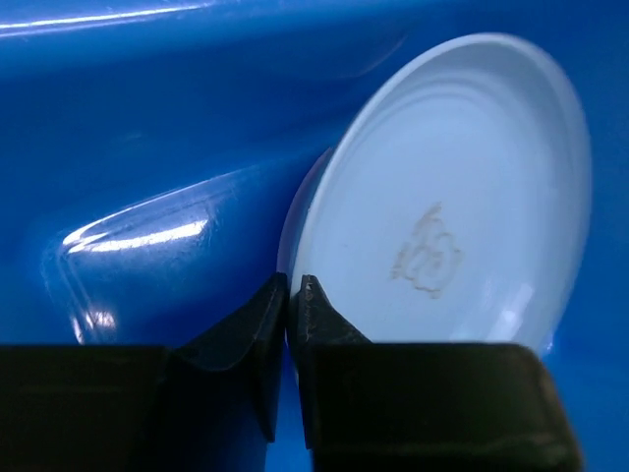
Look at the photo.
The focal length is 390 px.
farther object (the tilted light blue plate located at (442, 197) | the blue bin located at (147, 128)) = the tilted light blue plate
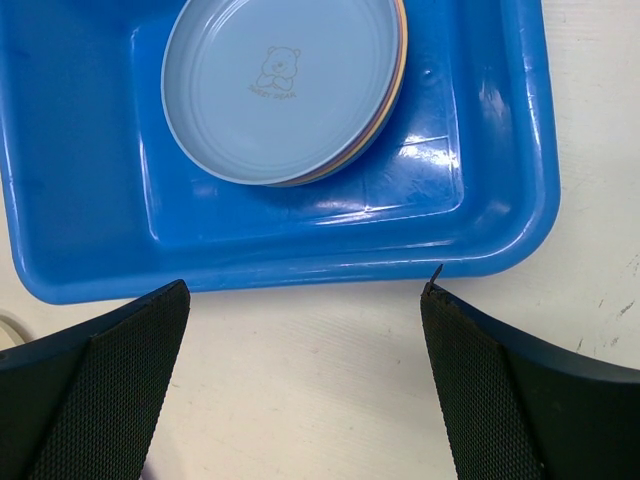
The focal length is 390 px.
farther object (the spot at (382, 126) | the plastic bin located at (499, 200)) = the spot at (382, 126)
